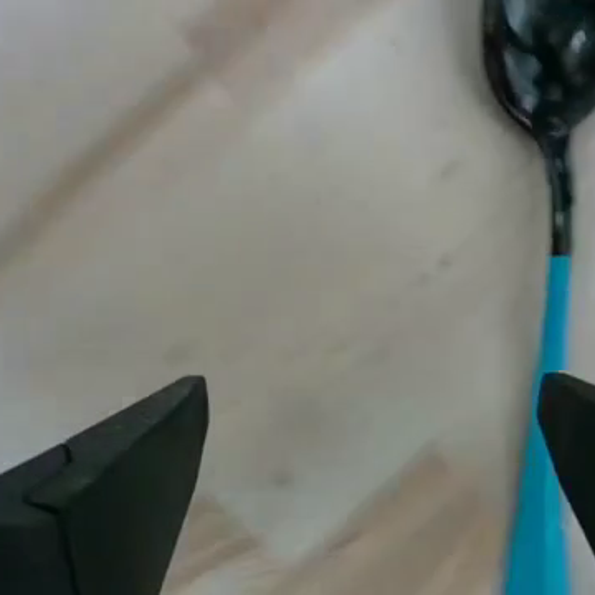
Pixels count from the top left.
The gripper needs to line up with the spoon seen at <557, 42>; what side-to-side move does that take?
4.0 cm to the right

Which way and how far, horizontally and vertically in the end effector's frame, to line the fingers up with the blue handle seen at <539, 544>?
4.8 cm to the right and 5.6 cm down

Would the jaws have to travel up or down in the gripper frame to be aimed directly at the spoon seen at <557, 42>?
up

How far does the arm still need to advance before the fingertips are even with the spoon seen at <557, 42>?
3.0 cm

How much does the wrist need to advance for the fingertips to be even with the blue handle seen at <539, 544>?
1.7 cm

